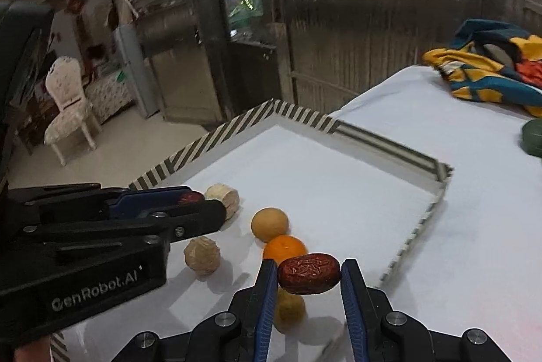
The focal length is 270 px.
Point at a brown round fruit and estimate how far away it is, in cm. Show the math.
Pixel: (269, 223)
Edge pixels: (252, 231), (286, 215)
Size in the image = √((286 − 252)² + (231 − 215)²) = 38 px
True size ≈ 2.8 cm
Distance from the camera = focal length × true size ÷ size in the image = 270 × 2.8 ÷ 38 = 19.9 cm
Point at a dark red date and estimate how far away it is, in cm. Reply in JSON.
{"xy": [315, 272], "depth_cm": 11.6}
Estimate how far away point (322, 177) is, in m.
0.258
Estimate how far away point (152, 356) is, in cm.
5.8
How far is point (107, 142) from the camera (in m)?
2.141
